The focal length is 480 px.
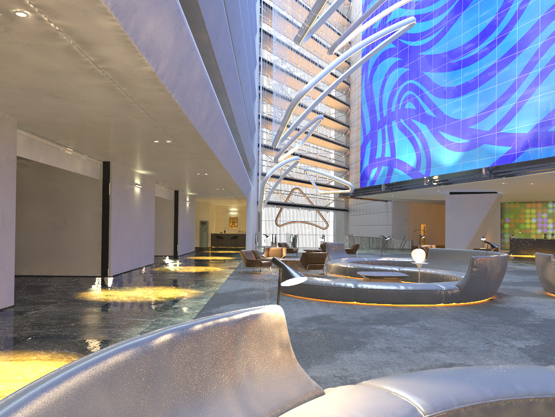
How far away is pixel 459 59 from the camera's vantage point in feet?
94.2

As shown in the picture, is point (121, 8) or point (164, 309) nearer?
point (121, 8)

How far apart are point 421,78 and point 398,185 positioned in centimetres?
738

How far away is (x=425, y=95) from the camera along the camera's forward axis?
3191cm

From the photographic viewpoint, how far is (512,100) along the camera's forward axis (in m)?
24.8

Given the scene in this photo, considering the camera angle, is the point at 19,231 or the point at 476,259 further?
the point at 19,231

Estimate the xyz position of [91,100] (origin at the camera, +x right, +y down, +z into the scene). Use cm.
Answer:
(-289, -194, 748)

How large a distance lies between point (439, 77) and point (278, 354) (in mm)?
31042

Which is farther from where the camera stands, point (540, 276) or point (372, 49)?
point (372, 49)

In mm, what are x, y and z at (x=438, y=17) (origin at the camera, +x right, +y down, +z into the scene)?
(10293, -13209, 30664)

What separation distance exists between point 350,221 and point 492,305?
1923 inches

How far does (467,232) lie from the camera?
3129 centimetres

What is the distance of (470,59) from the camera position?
27818 millimetres

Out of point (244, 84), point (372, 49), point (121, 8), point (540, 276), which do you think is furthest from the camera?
point (372, 49)

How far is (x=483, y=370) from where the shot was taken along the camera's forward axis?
367 cm

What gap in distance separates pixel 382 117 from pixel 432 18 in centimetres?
799

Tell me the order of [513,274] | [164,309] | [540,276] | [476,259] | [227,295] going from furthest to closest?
[513,274], [540,276], [227,295], [476,259], [164,309]

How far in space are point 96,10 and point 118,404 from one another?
378 cm

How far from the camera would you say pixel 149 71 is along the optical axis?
6088 mm

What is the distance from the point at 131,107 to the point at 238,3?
1039cm

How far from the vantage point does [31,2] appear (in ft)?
13.9

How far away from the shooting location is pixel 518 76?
24.4 m

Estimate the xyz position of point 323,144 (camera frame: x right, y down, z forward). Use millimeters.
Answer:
(5351, -9421, 56120)
